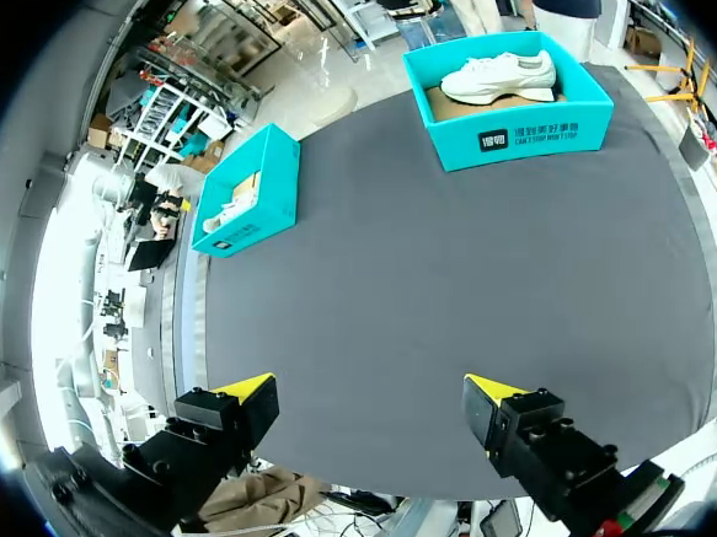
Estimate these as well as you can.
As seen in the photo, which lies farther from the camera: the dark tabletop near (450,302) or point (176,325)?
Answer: point (176,325)
